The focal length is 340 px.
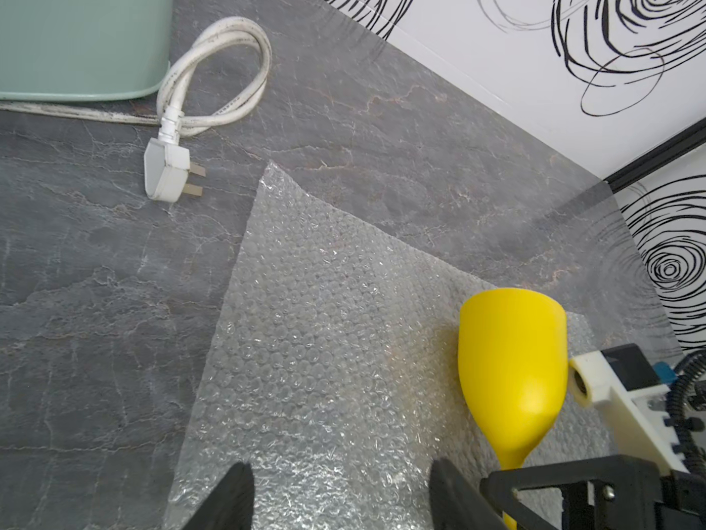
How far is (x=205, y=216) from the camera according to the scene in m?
0.231

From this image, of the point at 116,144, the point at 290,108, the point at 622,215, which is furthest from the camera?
the point at 622,215

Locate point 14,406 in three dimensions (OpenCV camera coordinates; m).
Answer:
(-0.153, 0.060, 0.145)

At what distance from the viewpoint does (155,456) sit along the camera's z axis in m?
0.165

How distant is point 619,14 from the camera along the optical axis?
51.5 cm

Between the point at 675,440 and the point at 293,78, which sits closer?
the point at 675,440

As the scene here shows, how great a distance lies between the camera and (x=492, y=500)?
8.87 inches

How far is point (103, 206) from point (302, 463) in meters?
0.188

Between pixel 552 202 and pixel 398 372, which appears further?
pixel 552 202

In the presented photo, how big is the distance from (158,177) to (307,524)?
212 mm

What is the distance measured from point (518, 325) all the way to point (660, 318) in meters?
0.554

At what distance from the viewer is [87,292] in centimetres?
17.7

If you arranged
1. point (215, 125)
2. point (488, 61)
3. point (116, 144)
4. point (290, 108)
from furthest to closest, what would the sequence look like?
point (488, 61) > point (290, 108) > point (215, 125) > point (116, 144)

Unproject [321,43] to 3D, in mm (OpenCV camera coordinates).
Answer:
(-36, -234, 394)

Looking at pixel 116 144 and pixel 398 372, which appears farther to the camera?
pixel 398 372

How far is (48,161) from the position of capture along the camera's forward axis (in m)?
0.191

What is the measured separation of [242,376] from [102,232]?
114 mm

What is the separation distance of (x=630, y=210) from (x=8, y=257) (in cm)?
101.7

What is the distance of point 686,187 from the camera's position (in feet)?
2.353

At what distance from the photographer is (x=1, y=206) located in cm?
17.1

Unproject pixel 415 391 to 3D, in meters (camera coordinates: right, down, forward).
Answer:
(0.050, 0.094, 0.268)

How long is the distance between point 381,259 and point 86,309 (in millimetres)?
214

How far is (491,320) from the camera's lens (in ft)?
0.886
